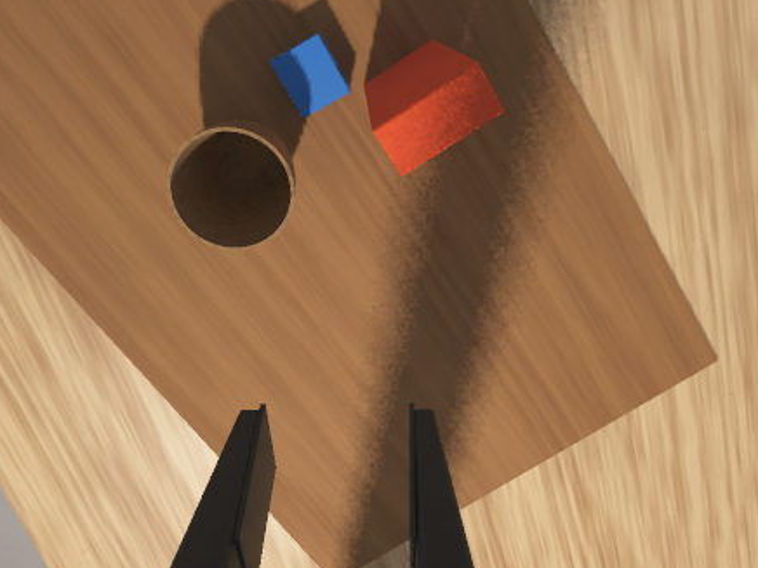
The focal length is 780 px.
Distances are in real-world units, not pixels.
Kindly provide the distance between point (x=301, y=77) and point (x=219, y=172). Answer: 75 mm.
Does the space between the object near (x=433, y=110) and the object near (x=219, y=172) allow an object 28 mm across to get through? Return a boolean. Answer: True
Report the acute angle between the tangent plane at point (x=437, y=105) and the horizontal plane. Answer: 1 degree.
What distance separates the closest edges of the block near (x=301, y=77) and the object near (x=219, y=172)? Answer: 16 mm.
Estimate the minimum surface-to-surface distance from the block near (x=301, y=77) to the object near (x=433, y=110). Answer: 7 mm.
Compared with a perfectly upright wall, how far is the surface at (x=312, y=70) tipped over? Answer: 90 degrees.
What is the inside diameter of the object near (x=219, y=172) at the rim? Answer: 55 mm.
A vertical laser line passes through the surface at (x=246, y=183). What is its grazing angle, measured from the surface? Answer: 89 degrees.
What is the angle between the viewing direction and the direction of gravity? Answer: 20 degrees.
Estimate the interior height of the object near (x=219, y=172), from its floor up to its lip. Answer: 73 mm.
